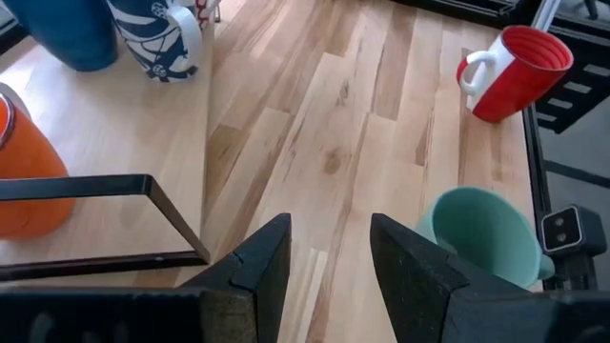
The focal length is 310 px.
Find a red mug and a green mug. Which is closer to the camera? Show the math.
Red mug: pixel (516, 70), depth ≈ 36.9 cm
Green mug: pixel (471, 222), depth ≈ 28.9 cm
Depths: 28.9 < 36.9
Answer: green mug
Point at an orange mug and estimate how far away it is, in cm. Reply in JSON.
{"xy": [30, 217], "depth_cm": 23.3}
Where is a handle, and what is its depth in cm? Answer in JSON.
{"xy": [181, 17], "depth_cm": 27.8}
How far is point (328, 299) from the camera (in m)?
0.30
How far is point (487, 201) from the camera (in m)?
0.27
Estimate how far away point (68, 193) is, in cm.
14.0
